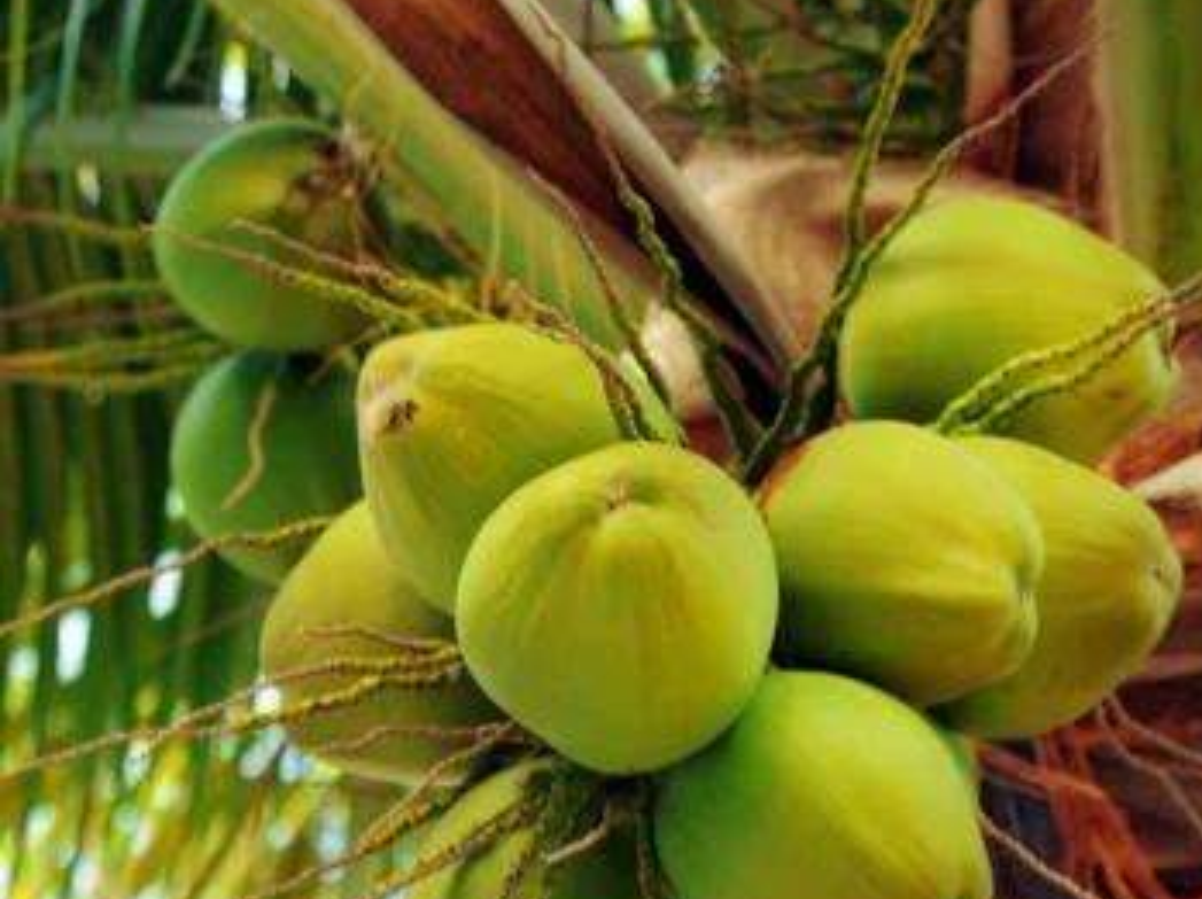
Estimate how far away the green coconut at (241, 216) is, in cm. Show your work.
Opposite edges: (264, 119), (264, 352)
Physical size: about 17.0 cm
Size in the image = 352 - 119 = 233 px
Focal length: about 2340 px
Distance from the camera = focal length * physical size / size in the image = 2340 * 17.0 / 233 = 170.7 cm
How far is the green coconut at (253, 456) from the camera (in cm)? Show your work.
Opposite edges: (264, 353), (264, 585)
Physical size: about 16.8 cm
Size in the image = 585 - 353 = 232 px
Distance from the camera = focal length * physical size / size in the image = 2340 * 16.8 / 232 = 169.4 cm
